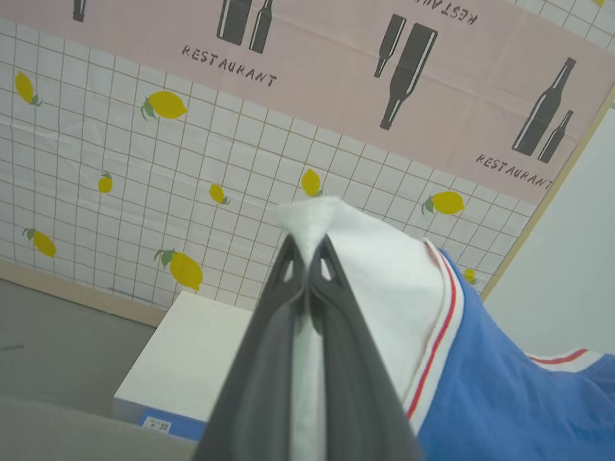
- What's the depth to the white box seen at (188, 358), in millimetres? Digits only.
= 602
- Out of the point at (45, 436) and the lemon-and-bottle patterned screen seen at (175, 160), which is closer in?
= point at (45, 436)
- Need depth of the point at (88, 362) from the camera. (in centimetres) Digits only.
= 66.2
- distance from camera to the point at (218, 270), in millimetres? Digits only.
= 726
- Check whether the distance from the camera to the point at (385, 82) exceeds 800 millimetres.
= no
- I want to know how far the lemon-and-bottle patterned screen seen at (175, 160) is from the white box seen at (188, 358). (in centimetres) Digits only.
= 39.2
